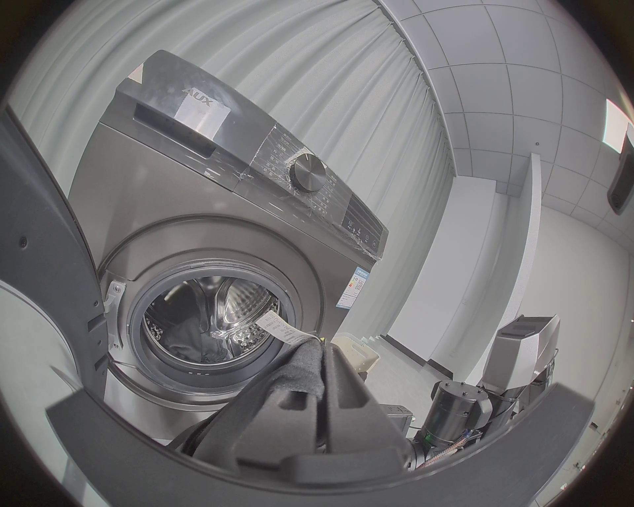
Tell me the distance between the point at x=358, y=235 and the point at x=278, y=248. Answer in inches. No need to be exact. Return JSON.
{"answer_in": 7}

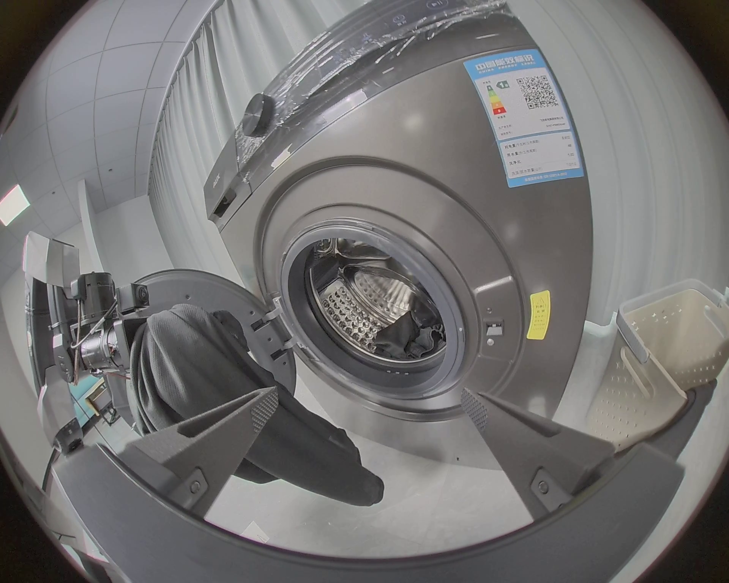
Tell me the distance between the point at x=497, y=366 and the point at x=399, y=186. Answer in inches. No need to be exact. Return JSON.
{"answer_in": 9}

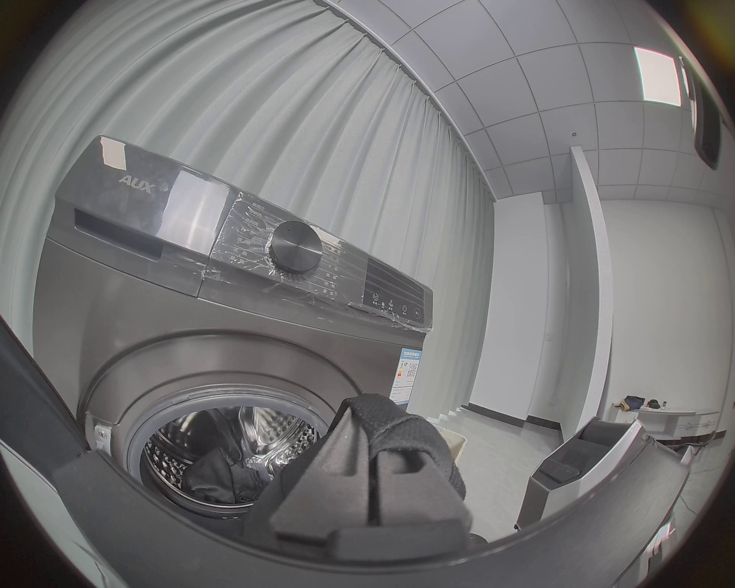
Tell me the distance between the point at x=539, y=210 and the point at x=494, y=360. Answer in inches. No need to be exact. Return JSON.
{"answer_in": 80}

